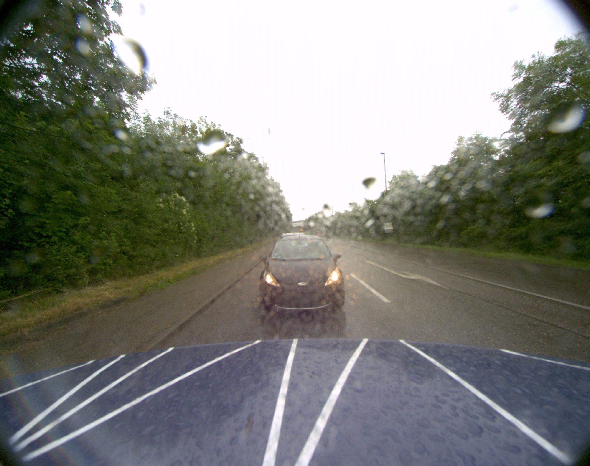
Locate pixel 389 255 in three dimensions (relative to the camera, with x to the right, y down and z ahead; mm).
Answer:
(5658, 1231, 12588)

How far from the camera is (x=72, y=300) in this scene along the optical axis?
15.8 feet

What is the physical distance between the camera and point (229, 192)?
18.9 metres

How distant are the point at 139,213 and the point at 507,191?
17954 mm

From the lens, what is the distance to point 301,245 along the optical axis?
16.8ft

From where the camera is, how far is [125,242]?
22.3 feet

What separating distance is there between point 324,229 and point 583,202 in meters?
58.5

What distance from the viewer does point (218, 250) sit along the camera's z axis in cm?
1438

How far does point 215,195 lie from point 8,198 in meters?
13.6

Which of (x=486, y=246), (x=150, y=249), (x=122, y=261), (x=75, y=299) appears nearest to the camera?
(x=75, y=299)

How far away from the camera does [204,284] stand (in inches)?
276

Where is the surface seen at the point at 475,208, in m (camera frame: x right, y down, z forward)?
(12.09, -1.83, 13.97)

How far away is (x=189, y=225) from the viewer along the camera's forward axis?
10171 mm

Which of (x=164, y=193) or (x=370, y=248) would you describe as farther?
(x=370, y=248)

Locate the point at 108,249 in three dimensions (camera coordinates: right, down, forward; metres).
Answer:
(-5.09, 0.38, 5.63)

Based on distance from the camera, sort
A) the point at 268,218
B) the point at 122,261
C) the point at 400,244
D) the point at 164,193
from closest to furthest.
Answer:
the point at 122,261, the point at 164,193, the point at 400,244, the point at 268,218

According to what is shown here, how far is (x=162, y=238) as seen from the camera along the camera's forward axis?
828cm

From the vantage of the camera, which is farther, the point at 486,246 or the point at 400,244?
the point at 400,244

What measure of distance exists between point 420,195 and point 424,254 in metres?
8.45

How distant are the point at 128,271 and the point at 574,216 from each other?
54.8 feet

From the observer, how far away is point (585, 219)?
886cm

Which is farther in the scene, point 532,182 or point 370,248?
point 370,248

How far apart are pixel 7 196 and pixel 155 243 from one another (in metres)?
4.29
